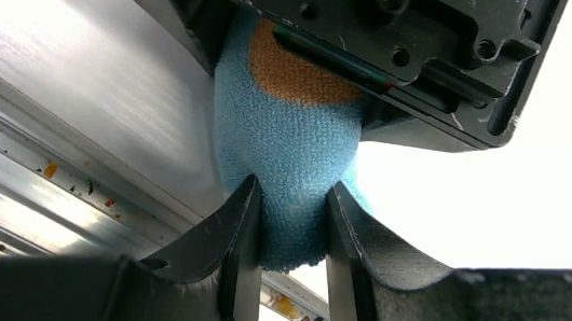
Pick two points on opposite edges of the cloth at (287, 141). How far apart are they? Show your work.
Physical span: about 4.6 cm
Endpoints: (216, 141), (358, 141)
Apparent span = 358 - 216 = 142 px
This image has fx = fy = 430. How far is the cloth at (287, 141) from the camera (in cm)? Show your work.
Distance = focal length * physical span / apparent span = 430 * 4.6 / 142 = 13.9 cm
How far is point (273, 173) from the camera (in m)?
0.128
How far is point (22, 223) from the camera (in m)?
0.127
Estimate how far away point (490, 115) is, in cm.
9.8
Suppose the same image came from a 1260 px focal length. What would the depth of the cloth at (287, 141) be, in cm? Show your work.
Distance = focal length * physical span / apparent span = 1260 * 4.6 / 142 = 40.8 cm
